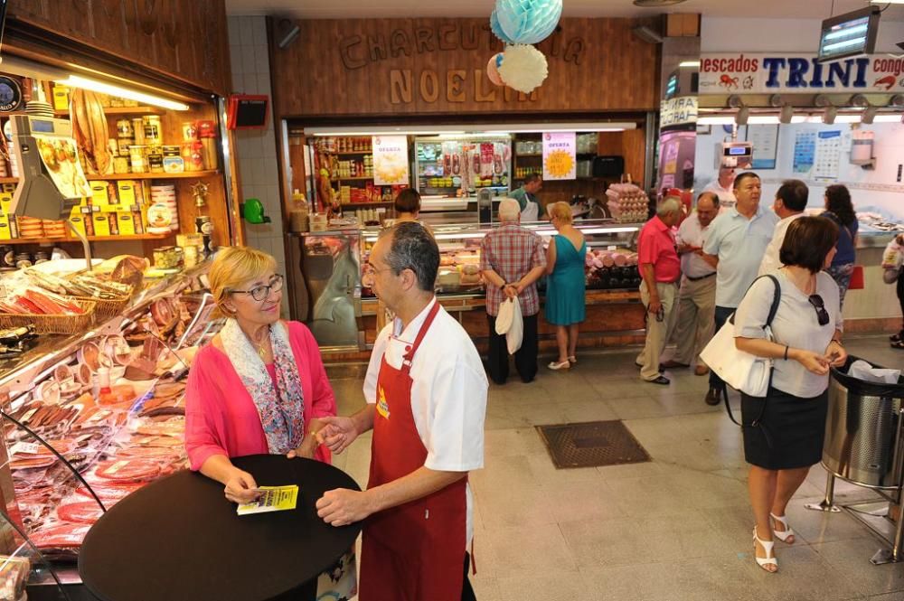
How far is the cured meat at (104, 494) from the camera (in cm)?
255.3
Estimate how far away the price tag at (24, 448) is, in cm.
252.0
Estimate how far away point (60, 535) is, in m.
2.28
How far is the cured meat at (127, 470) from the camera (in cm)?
269.5
